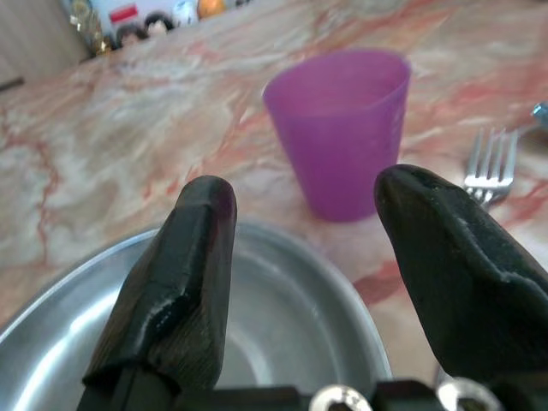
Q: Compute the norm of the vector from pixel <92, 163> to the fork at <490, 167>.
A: around 35 centimetres
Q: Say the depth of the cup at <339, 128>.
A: around 15 centimetres
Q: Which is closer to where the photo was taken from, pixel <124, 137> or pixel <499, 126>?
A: pixel <499, 126>
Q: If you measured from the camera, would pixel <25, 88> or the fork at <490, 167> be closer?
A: the fork at <490, 167>
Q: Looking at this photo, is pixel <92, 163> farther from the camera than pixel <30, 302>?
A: yep
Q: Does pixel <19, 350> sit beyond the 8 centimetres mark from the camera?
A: yep
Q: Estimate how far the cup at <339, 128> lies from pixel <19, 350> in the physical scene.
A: around 19 centimetres
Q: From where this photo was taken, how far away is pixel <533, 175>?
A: around 20 centimetres
